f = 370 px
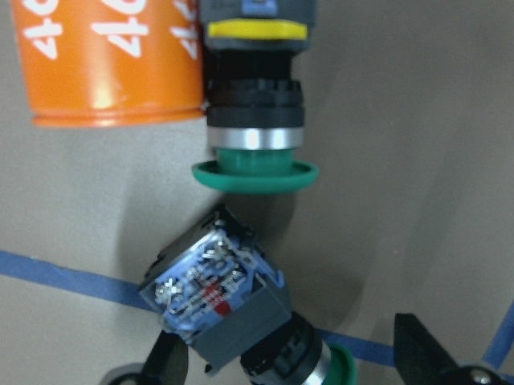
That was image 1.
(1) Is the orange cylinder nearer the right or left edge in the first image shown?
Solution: Left.
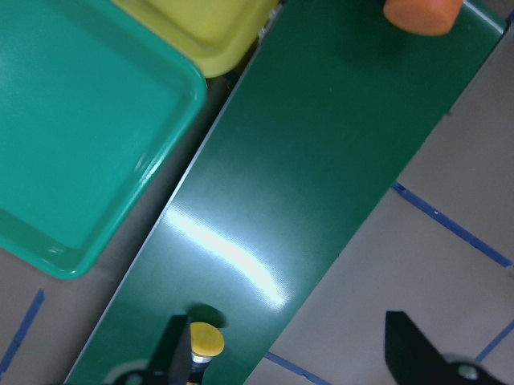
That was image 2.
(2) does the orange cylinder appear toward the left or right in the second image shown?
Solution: Right.
